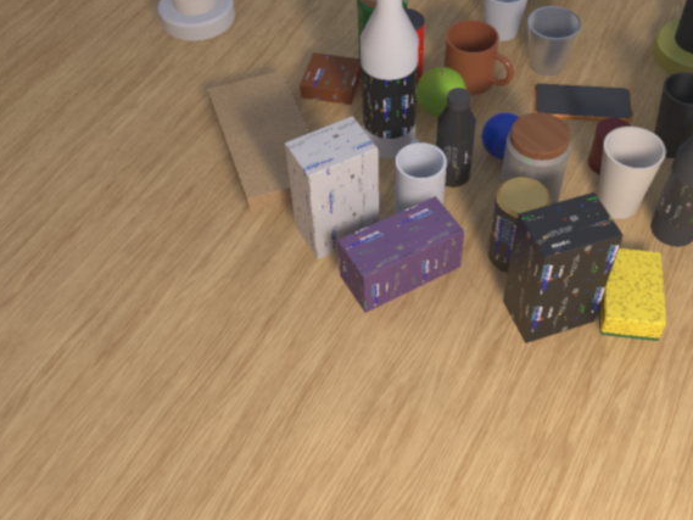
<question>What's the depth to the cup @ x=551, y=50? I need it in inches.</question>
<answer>Roughly 51.4 inches.</answer>
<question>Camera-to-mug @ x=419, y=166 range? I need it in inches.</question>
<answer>Roughly 46.1 inches.</answer>
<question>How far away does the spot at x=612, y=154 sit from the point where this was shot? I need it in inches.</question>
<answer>Roughly 45.5 inches.</answer>
